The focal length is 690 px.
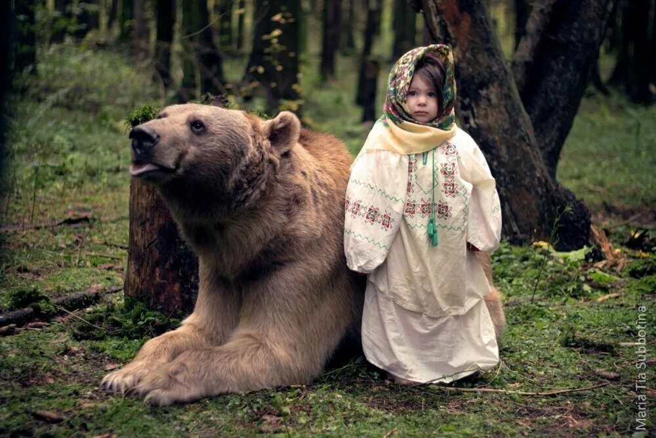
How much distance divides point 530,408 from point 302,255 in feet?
5.62

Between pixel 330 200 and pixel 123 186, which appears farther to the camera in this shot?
pixel 123 186

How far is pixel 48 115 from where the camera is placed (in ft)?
38.9

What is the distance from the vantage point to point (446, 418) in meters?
4.04

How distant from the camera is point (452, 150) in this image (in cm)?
439

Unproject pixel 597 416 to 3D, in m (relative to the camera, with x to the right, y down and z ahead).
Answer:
(1.62, 1.19, 4.12)

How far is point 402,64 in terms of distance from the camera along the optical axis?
4480mm

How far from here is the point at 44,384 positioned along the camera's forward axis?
163 inches

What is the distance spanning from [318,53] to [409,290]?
26.6 meters

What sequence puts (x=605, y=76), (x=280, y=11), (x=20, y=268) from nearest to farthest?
1. (x=20, y=268)
2. (x=280, y=11)
3. (x=605, y=76)

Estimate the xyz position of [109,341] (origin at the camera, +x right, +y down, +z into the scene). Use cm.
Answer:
(-157, 88, 492)

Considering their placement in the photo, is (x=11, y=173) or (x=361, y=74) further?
(x=361, y=74)

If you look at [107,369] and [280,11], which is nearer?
[107,369]

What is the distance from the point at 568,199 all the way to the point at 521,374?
3.18 metres

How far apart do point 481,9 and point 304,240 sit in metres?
3.98

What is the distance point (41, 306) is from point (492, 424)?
3.40 meters

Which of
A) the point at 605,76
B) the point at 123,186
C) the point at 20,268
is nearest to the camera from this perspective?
the point at 20,268

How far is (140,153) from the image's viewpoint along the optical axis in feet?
12.8

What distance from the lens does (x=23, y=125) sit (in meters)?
9.21

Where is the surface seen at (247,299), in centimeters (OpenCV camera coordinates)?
(-53, 52, 448)

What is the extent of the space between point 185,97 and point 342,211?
8.09 metres

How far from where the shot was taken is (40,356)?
4.51 m

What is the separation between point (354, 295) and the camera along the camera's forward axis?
4844mm
